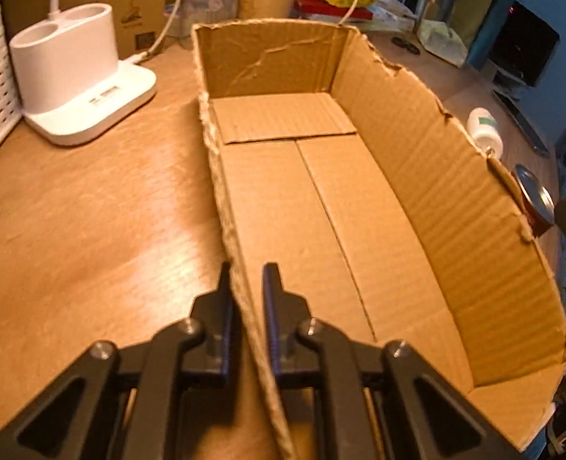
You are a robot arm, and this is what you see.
Operator: What's the distance to pixel (145, 209) from the camera position (centimeters)? Number only.
Robot: 14.2
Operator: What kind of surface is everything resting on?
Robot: Things are resting on a brown, slightly shiny tabletop.
Operator: Measure the open cardboard box near (341, 199) to pixel (95, 306), straight line. Use centimeters. Number only.
Robot: 14.9
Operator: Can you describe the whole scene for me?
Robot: A dark two-fingered gripper straddles the near side of an empty, open cardboard box with rough-cut edges on a brown tabletop. To the left is a white device with two round openings on top and a flat base. Assorted clutter, including a white bottle, a can and a dark screen, sits behind and to the right.
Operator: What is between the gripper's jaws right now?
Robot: A cardboard box's side wall
Operator: How far away from the viewer does pixel (225, 43) sit (centimeters)? Number only.
Robot: 17.3
